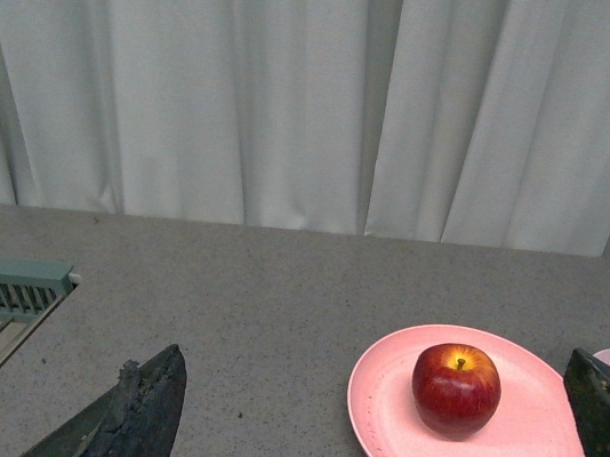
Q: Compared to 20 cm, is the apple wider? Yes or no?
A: No
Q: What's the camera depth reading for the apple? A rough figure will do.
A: 39 cm
